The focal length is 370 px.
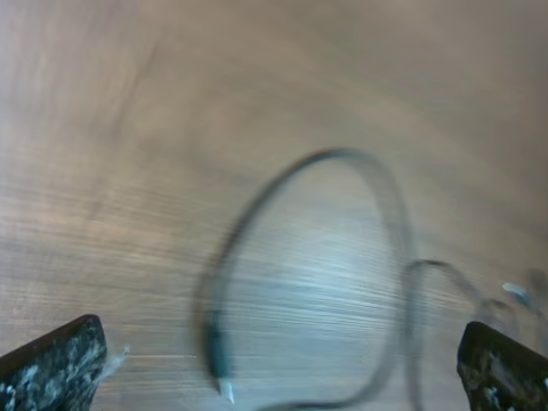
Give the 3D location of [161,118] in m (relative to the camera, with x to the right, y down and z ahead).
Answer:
(-0.053, -0.041, 0.176)

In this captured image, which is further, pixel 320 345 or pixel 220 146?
pixel 320 345

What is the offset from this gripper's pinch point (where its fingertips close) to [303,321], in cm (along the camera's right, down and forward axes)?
(1.6, 3.7, 13.2)

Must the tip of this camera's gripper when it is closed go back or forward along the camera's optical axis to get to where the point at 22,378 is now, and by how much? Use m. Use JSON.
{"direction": "back", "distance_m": 0.028}

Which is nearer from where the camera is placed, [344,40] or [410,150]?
[344,40]

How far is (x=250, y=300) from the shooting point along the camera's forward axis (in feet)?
0.68

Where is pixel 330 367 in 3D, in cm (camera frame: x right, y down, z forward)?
(3.7, 10.6, 24.1)

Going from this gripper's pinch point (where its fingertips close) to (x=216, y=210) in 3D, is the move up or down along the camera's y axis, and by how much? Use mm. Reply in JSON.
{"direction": "up", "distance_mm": 31}

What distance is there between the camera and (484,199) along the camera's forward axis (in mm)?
330

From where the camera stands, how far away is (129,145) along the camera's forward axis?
0.554 feet

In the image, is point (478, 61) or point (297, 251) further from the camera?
point (478, 61)

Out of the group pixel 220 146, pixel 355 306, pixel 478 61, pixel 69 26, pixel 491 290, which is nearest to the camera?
pixel 69 26

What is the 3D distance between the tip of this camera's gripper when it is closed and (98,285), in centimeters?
10.6

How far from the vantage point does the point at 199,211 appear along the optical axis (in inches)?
7.40

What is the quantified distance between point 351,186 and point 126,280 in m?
0.14

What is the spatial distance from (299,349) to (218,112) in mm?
148

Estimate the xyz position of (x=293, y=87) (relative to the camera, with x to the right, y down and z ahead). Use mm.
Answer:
(12, -68, 214)

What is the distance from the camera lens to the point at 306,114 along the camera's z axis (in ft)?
0.72

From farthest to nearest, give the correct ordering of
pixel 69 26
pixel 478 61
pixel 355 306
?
1. pixel 478 61
2. pixel 355 306
3. pixel 69 26

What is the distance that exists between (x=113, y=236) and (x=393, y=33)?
0.728 feet

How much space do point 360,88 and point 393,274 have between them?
13.4 centimetres

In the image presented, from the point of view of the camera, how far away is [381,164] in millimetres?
255

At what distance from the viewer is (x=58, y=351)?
0.08 meters

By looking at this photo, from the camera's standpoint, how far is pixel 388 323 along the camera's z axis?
270 millimetres

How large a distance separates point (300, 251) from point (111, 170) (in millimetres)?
114

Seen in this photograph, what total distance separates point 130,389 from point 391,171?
206 mm

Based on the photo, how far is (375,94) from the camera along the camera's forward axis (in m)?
0.25
